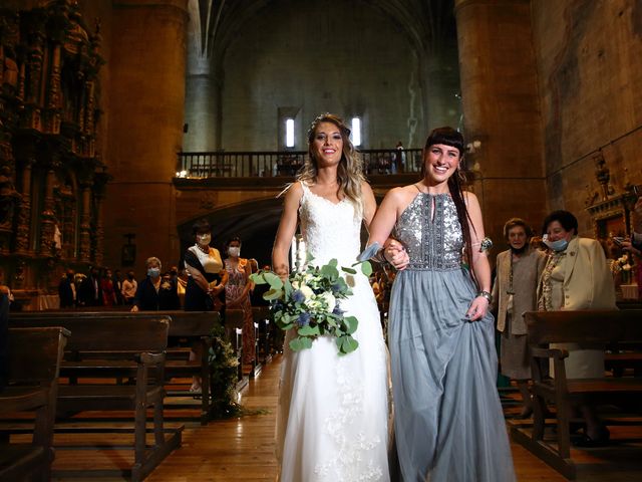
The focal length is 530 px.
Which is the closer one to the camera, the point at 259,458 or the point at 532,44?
the point at 259,458

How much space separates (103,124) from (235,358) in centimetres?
1245

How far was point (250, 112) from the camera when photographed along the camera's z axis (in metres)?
23.4

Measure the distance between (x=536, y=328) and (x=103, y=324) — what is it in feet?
9.58

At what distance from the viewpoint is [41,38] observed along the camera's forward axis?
11.4m

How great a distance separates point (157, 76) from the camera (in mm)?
15672

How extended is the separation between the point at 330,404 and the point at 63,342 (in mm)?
1371

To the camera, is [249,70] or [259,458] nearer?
[259,458]

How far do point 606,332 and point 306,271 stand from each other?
2285mm

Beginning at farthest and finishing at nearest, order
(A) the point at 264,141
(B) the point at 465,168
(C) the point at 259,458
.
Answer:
(A) the point at 264,141 → (B) the point at 465,168 → (C) the point at 259,458

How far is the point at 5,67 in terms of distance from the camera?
10.3 meters

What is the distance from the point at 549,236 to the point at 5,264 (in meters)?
10.1

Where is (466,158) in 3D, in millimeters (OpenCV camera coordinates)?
(4433, -2513, 16047)

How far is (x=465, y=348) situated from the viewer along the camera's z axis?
7.25 ft

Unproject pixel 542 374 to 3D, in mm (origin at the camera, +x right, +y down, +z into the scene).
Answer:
(1580, 949, 3773)

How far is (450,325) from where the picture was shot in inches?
87.9

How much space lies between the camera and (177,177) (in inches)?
609

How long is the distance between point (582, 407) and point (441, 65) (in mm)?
20435

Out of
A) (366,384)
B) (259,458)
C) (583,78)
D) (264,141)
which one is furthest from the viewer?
(264,141)

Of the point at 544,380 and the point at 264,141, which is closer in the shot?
the point at 544,380

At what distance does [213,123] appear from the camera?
22.2 metres

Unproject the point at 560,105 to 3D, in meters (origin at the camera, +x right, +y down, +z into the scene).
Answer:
(6.47, -3.65, 14.28)

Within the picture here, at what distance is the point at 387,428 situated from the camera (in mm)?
2361
